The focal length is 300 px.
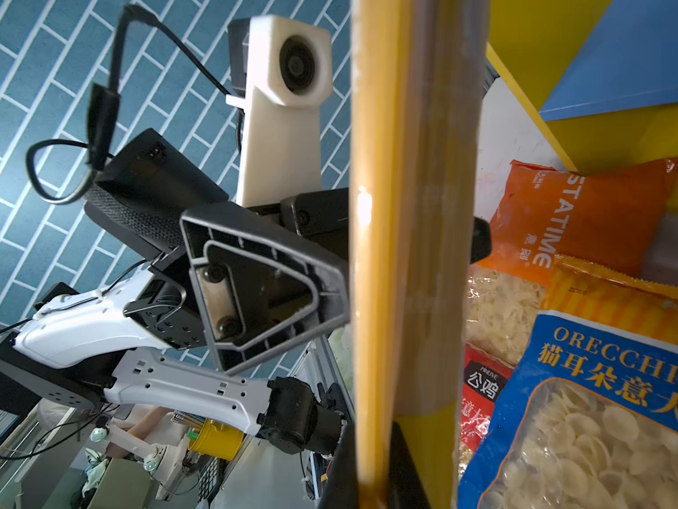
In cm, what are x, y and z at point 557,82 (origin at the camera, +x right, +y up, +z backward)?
(20.5, 15.1, -27.0)

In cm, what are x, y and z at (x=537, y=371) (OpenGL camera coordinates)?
(16.2, -8.9, -22.8)

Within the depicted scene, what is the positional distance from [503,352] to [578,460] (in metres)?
0.120

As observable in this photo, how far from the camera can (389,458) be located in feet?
0.226

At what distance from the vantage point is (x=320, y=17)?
62.7 cm

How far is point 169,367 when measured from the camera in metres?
0.406

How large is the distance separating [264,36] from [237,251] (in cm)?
8.0

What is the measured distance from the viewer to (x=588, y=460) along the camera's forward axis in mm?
186

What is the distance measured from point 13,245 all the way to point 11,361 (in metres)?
0.420

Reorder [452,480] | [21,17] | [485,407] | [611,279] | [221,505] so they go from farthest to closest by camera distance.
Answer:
[221,505], [21,17], [485,407], [611,279], [452,480]

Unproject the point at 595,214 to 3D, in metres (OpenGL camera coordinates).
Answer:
(0.240, 0.036, -0.262)

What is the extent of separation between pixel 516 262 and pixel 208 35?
640 millimetres

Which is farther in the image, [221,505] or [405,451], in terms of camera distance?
[221,505]

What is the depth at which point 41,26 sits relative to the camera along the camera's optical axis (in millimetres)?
543

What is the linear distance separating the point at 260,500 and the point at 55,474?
1.654ft

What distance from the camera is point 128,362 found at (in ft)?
1.290

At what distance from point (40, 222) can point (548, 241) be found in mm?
817

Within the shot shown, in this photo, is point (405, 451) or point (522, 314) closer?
point (405, 451)

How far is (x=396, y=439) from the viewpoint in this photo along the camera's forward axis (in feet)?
0.235

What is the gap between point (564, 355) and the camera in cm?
21.7

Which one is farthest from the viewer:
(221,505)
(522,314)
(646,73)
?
(221,505)

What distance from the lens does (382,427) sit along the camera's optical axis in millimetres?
67

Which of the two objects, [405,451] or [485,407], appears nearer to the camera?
[405,451]
